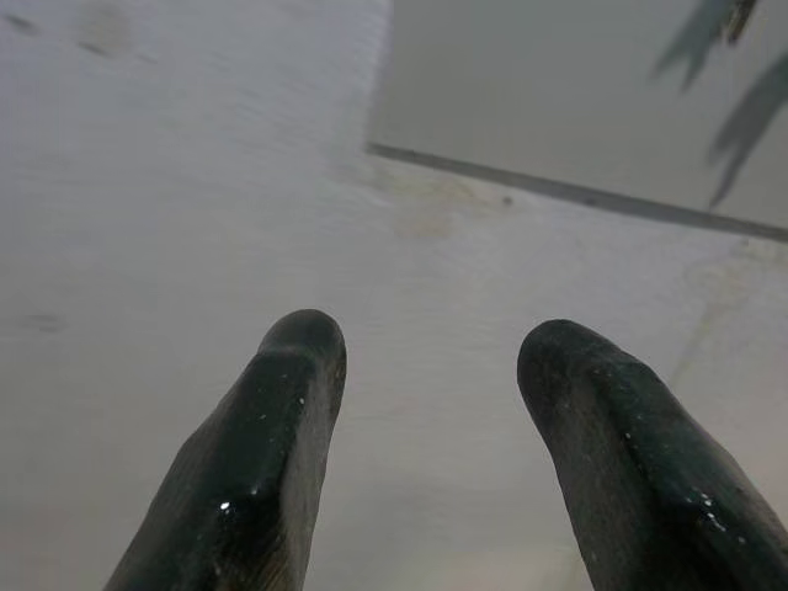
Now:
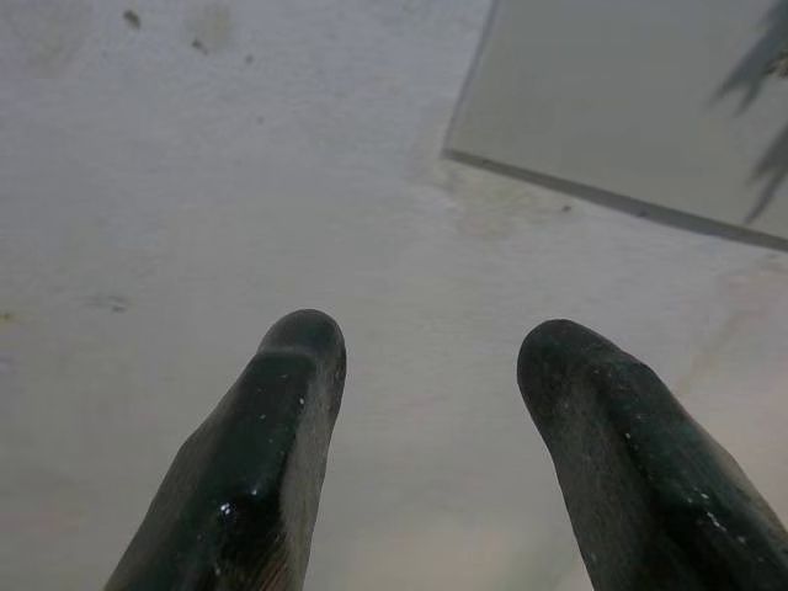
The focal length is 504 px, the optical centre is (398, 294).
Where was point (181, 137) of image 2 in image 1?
[91, 146]
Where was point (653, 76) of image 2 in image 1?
[584, 53]
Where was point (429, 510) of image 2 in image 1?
[402, 528]
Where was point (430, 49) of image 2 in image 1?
[337, 39]
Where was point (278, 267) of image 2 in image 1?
[209, 277]
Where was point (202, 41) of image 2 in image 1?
[98, 44]
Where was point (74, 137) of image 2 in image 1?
out of view
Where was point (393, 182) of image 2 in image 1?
[317, 182]
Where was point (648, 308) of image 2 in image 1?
[613, 305]
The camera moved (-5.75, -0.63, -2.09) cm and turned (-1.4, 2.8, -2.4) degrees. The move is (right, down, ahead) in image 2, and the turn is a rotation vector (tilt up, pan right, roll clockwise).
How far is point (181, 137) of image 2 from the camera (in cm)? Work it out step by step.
Match in image 1: (91, 146)
Lens distortion: small
Without the rotation = (91, 146) rotated by (1.4, -2.8, 2.4) degrees = (61, 114)
Disparity in x = 61 - 181 = -120 px
Pixels from centre = 61 - 398 = -337 px
Depth = (focal length * move right - pixels from centre * move ahead) / disparity = (504 * (-5.75) - (-337) * (-2.09)) / (-120) = (-2898 - 704.33) / (-120) = -3602.33 / (-120) = 30.0 cm
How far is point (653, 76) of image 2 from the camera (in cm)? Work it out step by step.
Match in image 1: (584, 53)
Lens distortion: small
Without the rotation = (584, 53) rotated by (1.4, -2.8, 2.4) degrees = (569, 49)
Disparity in x = 569 - 653 = -84 px
Pixels from centre = 569 - 398 = 171 px
Depth = (focal length * move right - pixels from centre * move ahead) / disparity = (504 * (-5.75) - 171 * (-2.09)) / (-84) = (-2898 - (-357.39)) / (-84) = -2540.61 / (-84) = 30.2 cm
